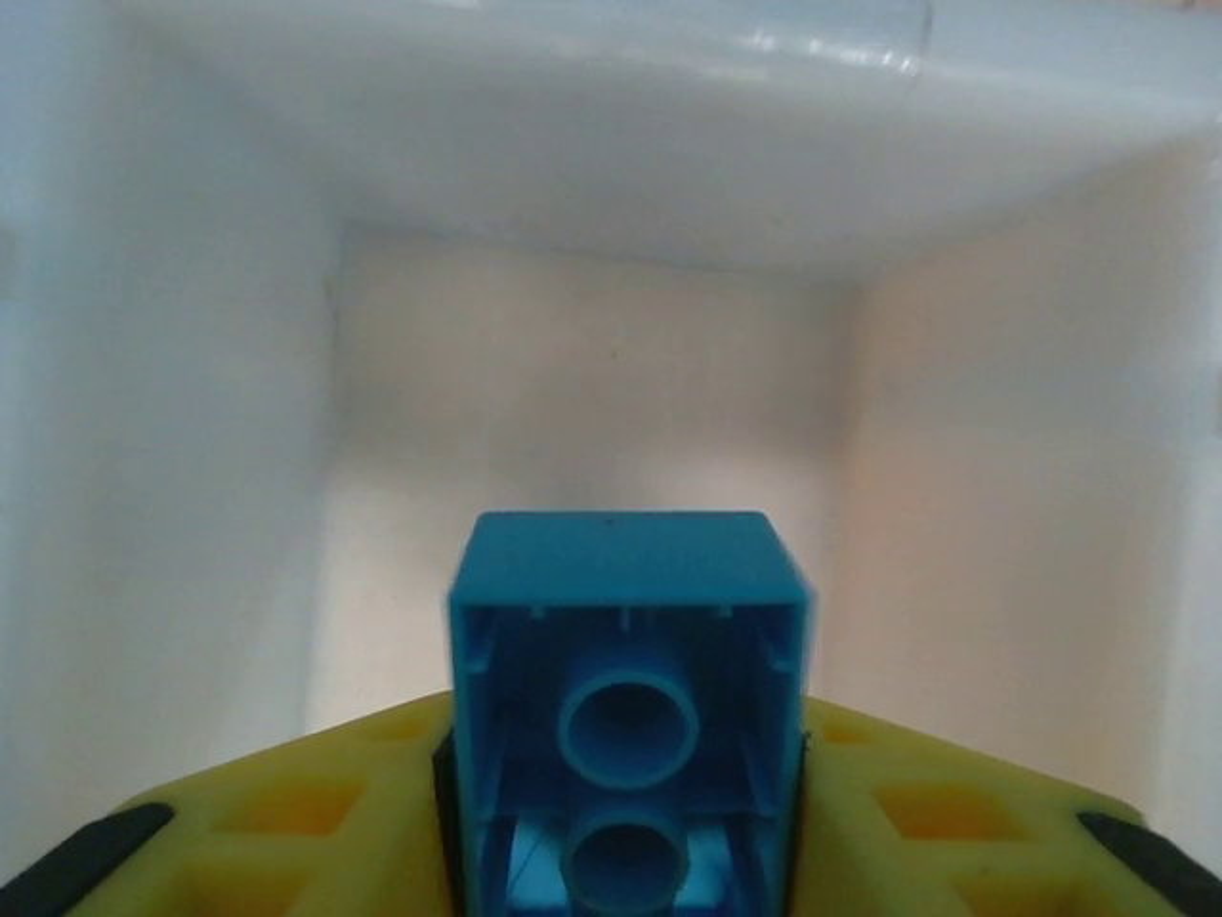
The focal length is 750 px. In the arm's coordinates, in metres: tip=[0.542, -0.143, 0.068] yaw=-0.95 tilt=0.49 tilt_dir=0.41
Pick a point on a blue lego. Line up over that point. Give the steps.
Blue lego: at (631, 660)
Going straight down, the gripper lands at: (621, 730)
Gap right in the image ≈ -0.002 m
Gap up in the image ≈ 0.015 m
Image right, in the arm's axes = (cos(yaw), sin(yaw)) = (cos(-0.95), sin(-0.95)) = (0.582, -0.813)
Image up, in the arm's axes = (-sin(yaw), cos(yaw)) = (0.813, 0.582)
Move = gap right × image right + gap up × image up = -0.002 × (0.582, -0.813) + 0.015 × (0.813, 0.582) = (0.011, 0.010) m
New position = tip + move = (0.542, -0.143) + (0.011, 0.010) = (0.553, -0.133) m
Length of the move = √(0.011² + 0.010²) = 0.015 m
Lined up before the move (within 0.02 m)? 0.015 < 0.02, so yes
